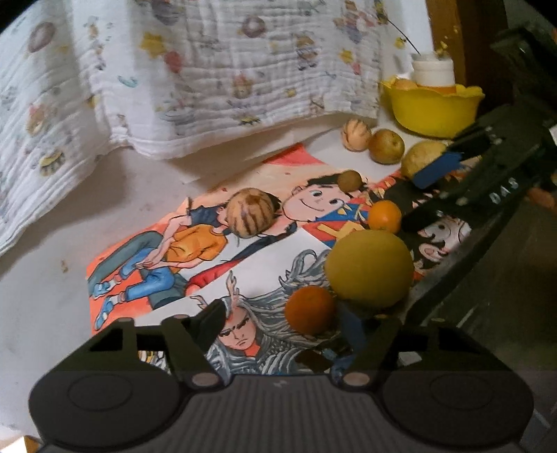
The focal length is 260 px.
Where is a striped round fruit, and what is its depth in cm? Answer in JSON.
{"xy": [250, 211], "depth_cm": 25.2}
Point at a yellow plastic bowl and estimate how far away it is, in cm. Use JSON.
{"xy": [428, 112], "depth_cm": 35.0}
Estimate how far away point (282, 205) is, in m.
0.31
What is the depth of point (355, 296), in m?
0.16
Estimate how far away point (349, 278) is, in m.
0.16
